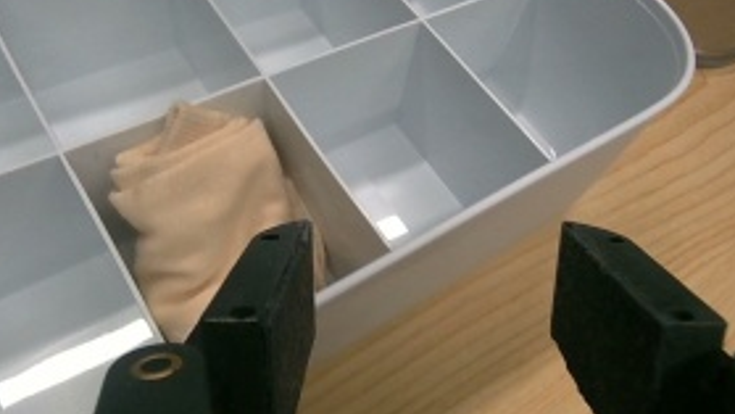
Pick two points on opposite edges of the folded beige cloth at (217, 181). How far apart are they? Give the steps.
Actual size ≈ 5.4 cm
Endpoints: (135, 262), (267, 133)
Apparent size = √((267 − 135)² + (262 − 133)²) = 185 px
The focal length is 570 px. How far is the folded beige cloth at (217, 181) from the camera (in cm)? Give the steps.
Distance from the camera = focal length × actual size / apparent size = 570 × 5.4 / 185 = 16.6 cm
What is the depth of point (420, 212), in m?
0.225
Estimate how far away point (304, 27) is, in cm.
26.4
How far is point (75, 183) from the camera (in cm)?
14.8
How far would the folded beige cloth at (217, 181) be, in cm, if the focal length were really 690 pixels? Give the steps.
Distance from the camera = focal length × actual size / apparent size = 690 × 5.4 / 185 = 20.1 cm
